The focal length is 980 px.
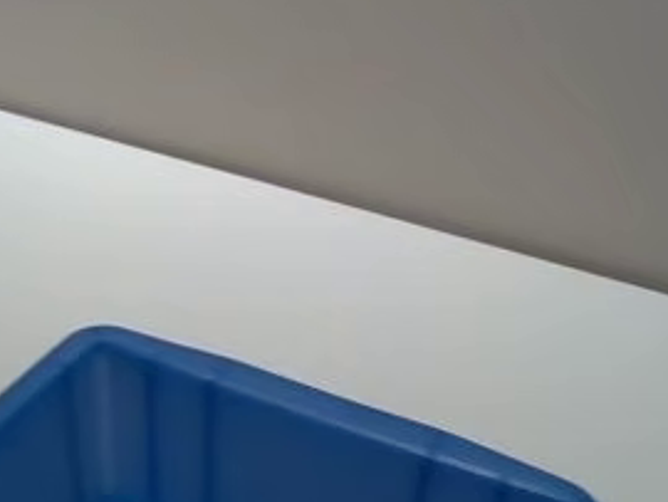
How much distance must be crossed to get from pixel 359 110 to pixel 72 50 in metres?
0.19

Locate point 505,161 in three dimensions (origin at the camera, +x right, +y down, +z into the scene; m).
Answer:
(0.091, -0.047, 0.533)

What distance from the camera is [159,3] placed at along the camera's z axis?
574mm

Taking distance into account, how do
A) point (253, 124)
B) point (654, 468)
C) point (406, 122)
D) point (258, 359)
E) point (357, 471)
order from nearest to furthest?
point (357, 471) < point (654, 468) < point (258, 359) < point (406, 122) < point (253, 124)

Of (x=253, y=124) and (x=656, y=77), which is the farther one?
(x=253, y=124)

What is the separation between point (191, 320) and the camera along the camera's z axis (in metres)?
0.46

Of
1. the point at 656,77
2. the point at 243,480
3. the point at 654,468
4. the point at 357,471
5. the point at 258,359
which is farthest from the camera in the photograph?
the point at 656,77

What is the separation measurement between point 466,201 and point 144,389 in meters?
0.28

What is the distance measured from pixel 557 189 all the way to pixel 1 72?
0.36 m

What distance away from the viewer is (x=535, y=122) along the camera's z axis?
0.52 metres

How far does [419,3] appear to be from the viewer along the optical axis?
1.690 ft

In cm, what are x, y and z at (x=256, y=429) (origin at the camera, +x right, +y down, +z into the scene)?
(-2.5, 5.8, 31.0)

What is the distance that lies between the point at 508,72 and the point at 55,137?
0.28m

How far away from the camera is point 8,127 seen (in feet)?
2.01

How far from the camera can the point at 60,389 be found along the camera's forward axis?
0.31 metres

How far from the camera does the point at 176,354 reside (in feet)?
1.04

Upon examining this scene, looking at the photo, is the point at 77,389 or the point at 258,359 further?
the point at 258,359

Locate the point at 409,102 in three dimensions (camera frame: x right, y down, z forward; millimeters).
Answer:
(40, -79, 540)

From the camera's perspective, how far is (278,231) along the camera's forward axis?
533mm

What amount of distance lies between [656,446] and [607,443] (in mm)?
21

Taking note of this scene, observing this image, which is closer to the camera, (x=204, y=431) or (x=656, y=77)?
(x=204, y=431)

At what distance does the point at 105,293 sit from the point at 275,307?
0.273 ft

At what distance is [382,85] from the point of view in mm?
543
